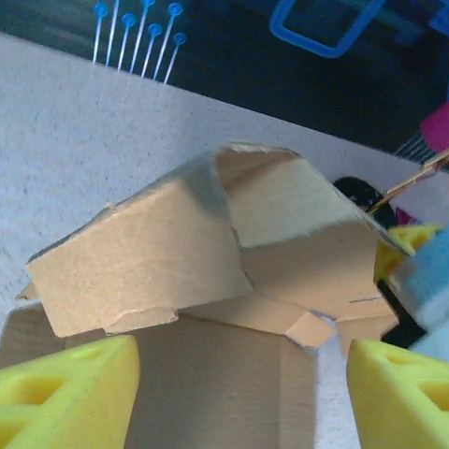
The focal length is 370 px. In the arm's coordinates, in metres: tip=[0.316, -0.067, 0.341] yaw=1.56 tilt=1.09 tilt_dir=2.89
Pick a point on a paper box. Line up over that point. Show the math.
Paper box: at (218, 234)
Spot straight below the gripper: (100, 422)
Offset right in the image ≈ -0.003 m
Offset up in the image ≈ 0.044 m
Image right, in the arm's axes = (cos(yaw), sin(yaw)) = (cos(1.56), sin(1.56)) = (0.011, 1.000)
Image up, in the arm's axes = (-sin(yaw), cos(yaw)) = (-1.000, 0.011)
Move = offset right * image right + offset up * image up = -0.003 * (0.011, 1.000) + 0.044 * (-1.000, 0.011) = (-0.044, -0.003) m
New position = tip + move = (0.316, -0.067) + (-0.044, -0.003) = (0.272, -0.070) m
Distance to move = sqrt((-0.044)^2 + (-0.003)^2) = 0.044 m
Lined up before moving (within 0.02 m)? 0.044 >= 0.02, so no
